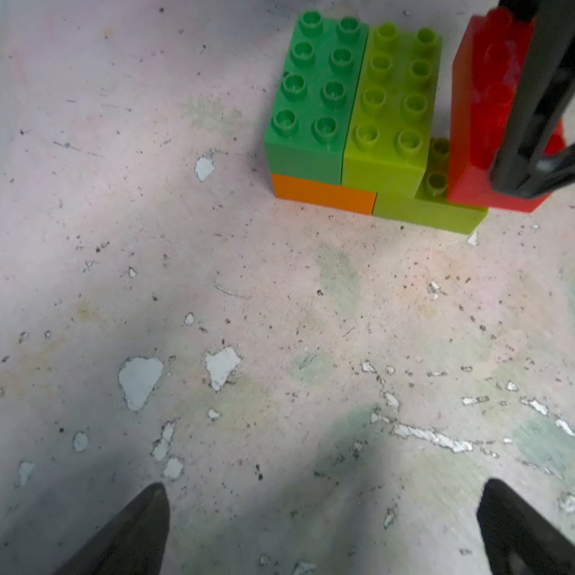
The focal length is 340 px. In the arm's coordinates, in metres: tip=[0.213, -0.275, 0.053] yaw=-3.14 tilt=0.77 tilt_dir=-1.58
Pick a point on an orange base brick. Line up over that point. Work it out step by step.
Orange base brick: pixel (293, 189)
Where the gripper would land: (323, 461)
Error right in the image ≈ -0.014 m
Error up in the image ≈ 0.108 m
Image right, in the arm's axes = (cos(yaw), sin(yaw)) = (cos(-3.14), sin(-3.14)) = (-1.000, -0.002)
Image up, in the arm's axes = (-sin(yaw), cos(yaw)) = (0.002, -1.000)
Move = error right × image right + error up × image up = -0.014 × (-1.000, -0.002) + 0.108 × (0.002, -1.000) = (0.014, -0.108) m
Goal = tip + move = (0.213, -0.275) + (0.014, -0.108) = (0.227, -0.383) m
Distance to move = √(0.014² + (-0.108)²) = 0.109 m
Lined up before the move (within 0.02 m)? 0.109 ≥ 0.02, so no
